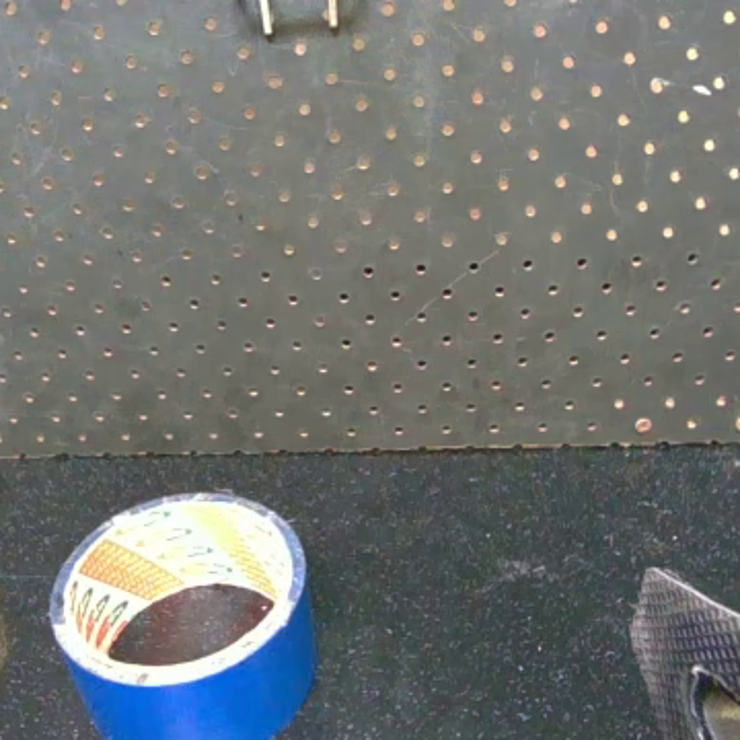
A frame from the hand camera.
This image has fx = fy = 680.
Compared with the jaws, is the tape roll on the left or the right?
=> To grasp the tape roll, the jaws have to slide left.
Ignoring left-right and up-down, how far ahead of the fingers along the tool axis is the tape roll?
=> The fingertips would come level with the tape roll after a forward move of 0.136 m.
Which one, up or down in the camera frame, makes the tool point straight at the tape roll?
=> In the gripper's camera frame, the direction toward the tape roll is down.
